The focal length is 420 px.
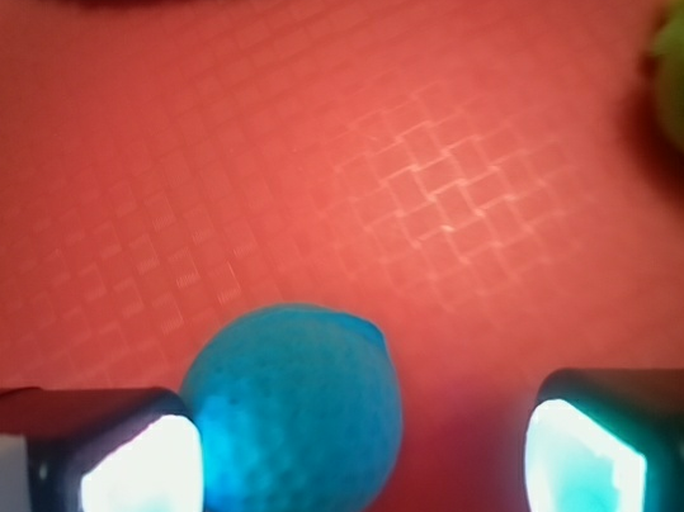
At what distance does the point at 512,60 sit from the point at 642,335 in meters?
0.084

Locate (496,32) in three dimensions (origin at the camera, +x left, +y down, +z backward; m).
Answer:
(-0.045, -0.066, -0.120)

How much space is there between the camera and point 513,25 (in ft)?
0.391

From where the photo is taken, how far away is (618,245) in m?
0.107

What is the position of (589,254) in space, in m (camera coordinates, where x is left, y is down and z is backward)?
(-0.065, -0.001, -0.108)

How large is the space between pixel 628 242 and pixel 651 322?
2.2 centimetres

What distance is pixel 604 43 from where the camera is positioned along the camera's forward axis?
0.114 metres

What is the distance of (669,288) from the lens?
10.4 centimetres

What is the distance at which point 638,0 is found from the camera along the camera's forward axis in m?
0.114

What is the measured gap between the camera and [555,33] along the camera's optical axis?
0.117 metres

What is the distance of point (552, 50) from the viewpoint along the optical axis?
117 millimetres

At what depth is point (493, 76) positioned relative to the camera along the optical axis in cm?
11.8

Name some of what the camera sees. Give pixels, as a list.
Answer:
- blue ball [292, 421]
